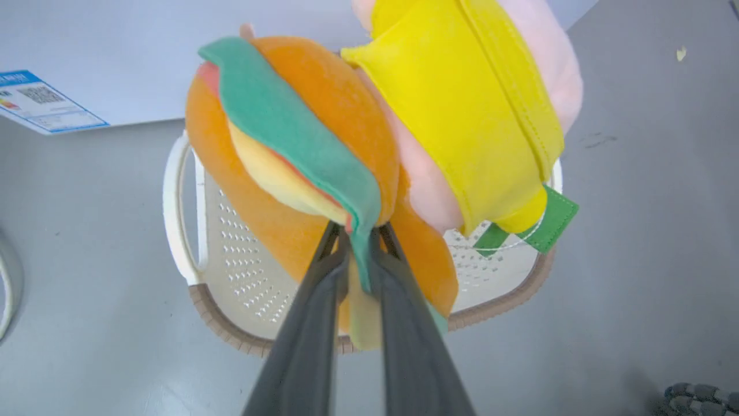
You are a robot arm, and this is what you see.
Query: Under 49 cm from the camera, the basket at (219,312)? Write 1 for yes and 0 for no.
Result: 1
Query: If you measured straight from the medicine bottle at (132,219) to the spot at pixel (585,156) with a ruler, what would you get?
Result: Not found.
